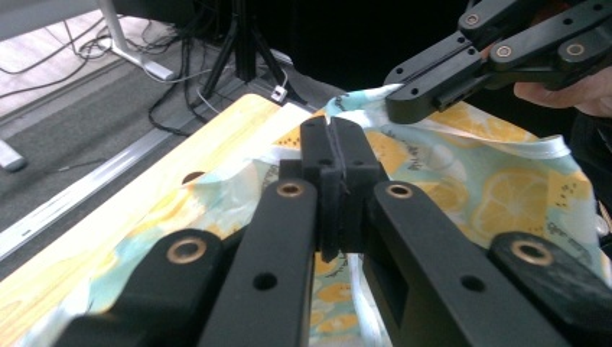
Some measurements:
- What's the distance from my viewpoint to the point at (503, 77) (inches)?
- around 5.3 in
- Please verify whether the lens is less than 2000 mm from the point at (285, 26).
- yep
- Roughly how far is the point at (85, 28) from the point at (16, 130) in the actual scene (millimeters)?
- around 803 mm
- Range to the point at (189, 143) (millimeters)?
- around 571 mm
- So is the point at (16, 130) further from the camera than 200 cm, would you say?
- nope
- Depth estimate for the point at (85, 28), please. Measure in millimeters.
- around 1751 mm
